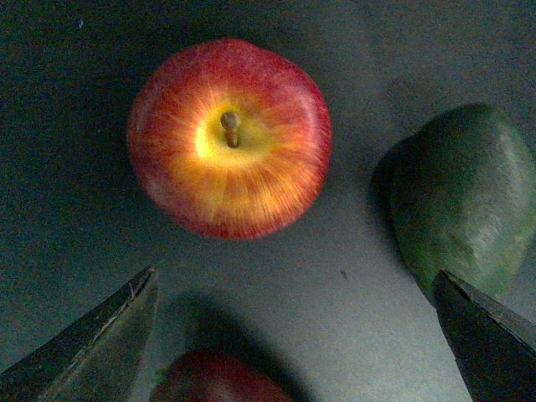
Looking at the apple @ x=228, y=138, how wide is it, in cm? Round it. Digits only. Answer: 8
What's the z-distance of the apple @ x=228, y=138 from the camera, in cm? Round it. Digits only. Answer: 12
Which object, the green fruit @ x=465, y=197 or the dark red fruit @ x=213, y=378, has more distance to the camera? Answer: dark red fruit
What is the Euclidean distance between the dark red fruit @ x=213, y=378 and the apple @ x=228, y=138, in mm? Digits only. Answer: 107
